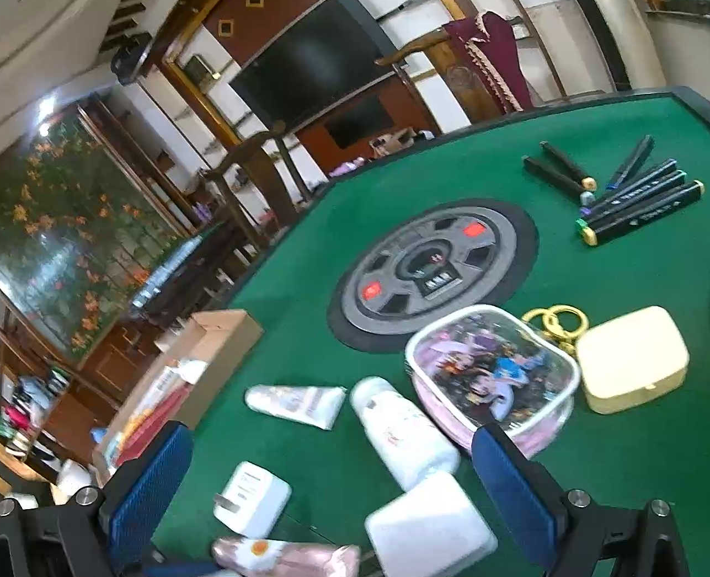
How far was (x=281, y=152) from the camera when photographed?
112.0 cm

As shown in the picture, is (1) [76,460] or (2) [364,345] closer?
(2) [364,345]

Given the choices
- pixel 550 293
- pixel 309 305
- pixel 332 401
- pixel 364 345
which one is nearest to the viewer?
pixel 550 293

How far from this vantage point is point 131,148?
9.207 ft

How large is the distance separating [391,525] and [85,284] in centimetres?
332.4

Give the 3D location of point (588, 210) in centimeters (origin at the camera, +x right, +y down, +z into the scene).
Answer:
(19.9, -7.1, 23.3)

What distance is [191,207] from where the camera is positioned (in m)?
3.256

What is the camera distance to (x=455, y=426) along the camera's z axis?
15.4 centimetres

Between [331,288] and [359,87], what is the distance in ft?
6.967

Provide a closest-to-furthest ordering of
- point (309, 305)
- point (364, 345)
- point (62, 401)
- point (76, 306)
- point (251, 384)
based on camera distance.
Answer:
point (364, 345) < point (251, 384) < point (309, 305) < point (62, 401) < point (76, 306)

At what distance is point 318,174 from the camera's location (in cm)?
282.0

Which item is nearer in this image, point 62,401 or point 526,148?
point 526,148

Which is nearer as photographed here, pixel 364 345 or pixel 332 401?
pixel 332 401

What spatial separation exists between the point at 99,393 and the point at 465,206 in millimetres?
1864

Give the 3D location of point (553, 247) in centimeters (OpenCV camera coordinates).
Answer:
(16.6, -3.8, 24.7)

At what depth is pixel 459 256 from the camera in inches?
12.23

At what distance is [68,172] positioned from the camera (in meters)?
2.262

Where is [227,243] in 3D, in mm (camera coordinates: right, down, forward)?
(-764, -285, 1941)

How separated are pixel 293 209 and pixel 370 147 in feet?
5.275

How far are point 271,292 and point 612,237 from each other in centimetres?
45.5

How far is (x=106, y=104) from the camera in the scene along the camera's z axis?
2.561 m

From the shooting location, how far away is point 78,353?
220.6cm

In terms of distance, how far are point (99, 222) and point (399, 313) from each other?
3398mm
